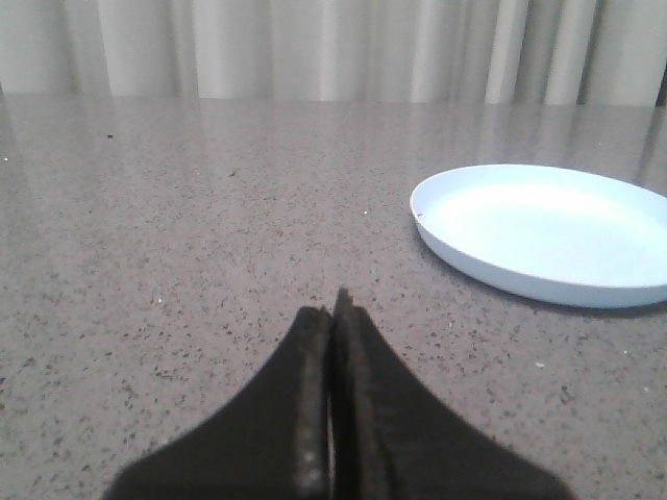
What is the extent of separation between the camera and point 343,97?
2.433 feet

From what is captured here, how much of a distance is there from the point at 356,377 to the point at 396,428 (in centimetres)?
1.7

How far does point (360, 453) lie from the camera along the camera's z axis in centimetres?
7.3

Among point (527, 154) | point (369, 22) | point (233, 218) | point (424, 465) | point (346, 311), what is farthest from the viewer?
point (369, 22)

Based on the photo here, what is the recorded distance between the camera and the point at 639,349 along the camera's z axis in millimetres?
243

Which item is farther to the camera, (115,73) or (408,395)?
(115,73)

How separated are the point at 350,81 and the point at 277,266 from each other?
1.615ft

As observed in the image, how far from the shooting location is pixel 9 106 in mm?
673

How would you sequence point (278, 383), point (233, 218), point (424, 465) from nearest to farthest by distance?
point (424, 465), point (278, 383), point (233, 218)

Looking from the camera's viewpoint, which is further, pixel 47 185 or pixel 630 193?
pixel 47 185

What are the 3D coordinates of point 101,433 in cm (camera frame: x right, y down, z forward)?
(-8.7, 7.8, 19.3)

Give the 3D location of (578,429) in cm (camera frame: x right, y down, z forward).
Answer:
(9.4, 7.8, 19.8)

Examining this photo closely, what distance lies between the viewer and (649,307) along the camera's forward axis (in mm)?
275

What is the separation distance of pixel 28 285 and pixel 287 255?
0.473ft

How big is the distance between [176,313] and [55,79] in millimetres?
633

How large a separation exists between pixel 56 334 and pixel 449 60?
24.98 inches

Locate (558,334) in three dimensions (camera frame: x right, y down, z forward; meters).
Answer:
(0.109, 0.053, 0.252)

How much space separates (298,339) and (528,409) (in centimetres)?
14.5

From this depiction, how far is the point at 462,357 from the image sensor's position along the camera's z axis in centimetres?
23.5

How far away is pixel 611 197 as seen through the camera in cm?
38.5

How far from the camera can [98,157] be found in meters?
0.492

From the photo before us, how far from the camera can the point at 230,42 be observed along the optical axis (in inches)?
27.83

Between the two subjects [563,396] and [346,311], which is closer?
[346,311]
